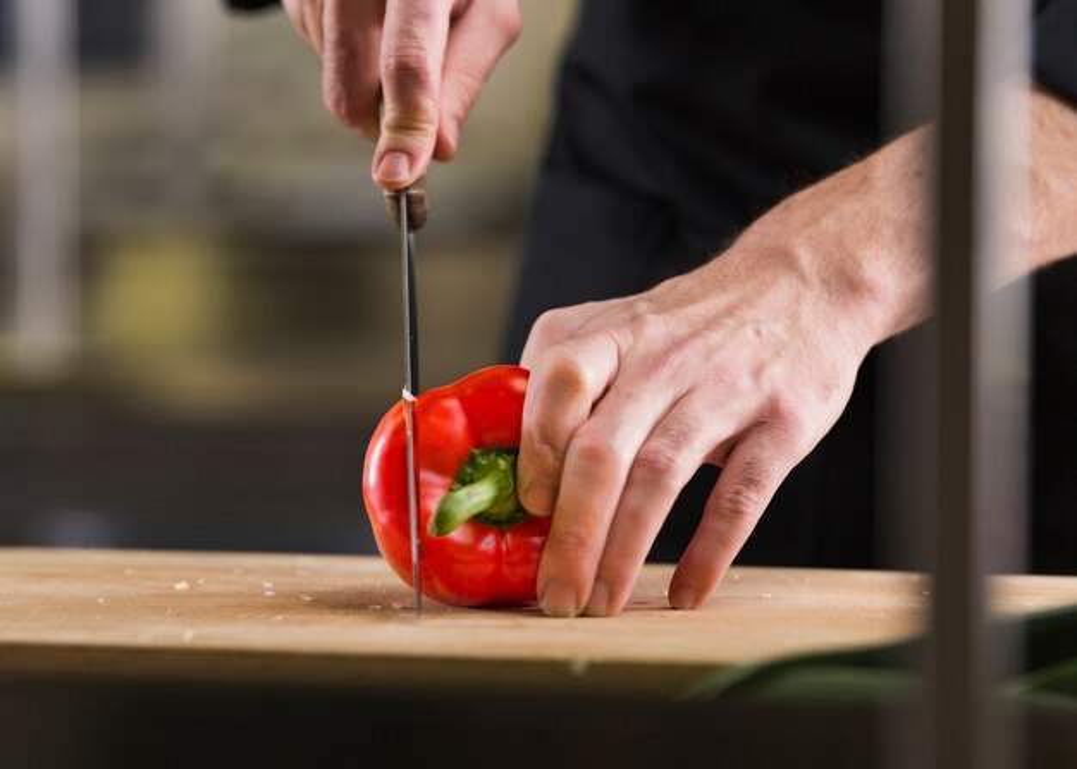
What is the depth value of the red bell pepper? about 760mm
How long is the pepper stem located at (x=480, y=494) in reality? about 36mm
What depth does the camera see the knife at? about 836mm
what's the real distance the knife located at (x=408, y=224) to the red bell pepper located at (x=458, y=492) about 122mm
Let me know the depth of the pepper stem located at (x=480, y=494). about 765mm
